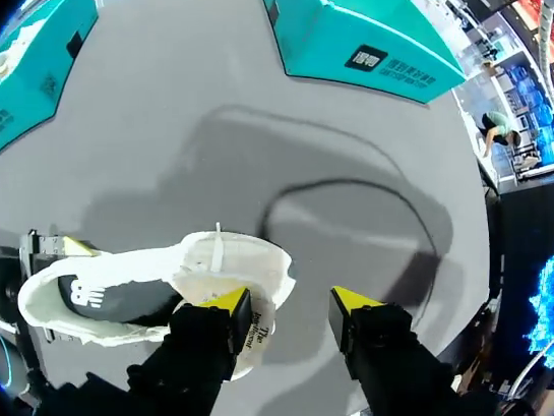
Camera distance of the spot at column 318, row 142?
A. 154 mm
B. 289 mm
B
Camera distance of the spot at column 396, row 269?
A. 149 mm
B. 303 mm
B
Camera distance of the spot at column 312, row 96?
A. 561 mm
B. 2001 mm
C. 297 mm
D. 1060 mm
C
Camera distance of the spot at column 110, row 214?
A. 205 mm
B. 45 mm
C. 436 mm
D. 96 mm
A
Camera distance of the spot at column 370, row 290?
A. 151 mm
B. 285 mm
B
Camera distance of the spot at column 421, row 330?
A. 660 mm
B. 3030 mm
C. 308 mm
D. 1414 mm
C
